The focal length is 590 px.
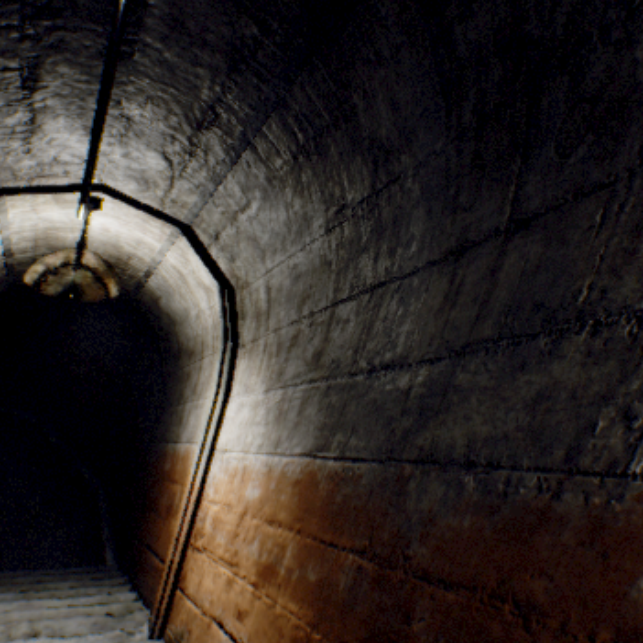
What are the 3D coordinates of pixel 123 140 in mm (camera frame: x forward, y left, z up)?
(2390, 798, 748)

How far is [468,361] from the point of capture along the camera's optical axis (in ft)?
4.82

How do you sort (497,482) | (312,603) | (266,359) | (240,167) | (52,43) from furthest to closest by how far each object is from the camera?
(266,359) > (240,167) > (312,603) > (52,43) > (497,482)

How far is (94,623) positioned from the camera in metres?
4.37

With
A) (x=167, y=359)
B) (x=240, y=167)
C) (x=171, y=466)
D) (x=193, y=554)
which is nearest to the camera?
(x=240, y=167)

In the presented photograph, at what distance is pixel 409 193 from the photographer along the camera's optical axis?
168 cm

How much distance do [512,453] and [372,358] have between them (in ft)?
2.31

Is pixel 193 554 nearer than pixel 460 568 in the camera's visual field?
No

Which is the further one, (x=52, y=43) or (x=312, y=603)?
(x=312, y=603)

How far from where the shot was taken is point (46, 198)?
3095 mm

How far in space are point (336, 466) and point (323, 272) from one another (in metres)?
0.71

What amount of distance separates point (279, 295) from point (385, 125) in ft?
4.03

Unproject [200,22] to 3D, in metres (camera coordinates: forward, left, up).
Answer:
(1.64, 0.35, 0.87)

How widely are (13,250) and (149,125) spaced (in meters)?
2.03

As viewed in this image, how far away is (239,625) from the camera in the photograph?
110 inches

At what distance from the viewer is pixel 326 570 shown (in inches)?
80.9

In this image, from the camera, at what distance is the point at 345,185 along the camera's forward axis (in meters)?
1.95

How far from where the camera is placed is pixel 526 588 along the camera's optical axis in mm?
1221

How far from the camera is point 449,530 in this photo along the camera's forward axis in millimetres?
1470

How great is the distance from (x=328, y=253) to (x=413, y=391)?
2.38ft

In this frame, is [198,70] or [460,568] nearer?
[460,568]

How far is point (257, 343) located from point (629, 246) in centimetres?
221

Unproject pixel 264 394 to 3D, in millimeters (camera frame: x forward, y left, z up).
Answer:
(2881, 259, -333)
